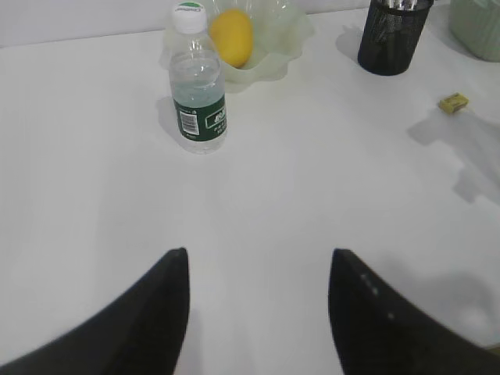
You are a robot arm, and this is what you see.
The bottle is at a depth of 15.5in.
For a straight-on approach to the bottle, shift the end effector 2.4in left and 1.2in up.
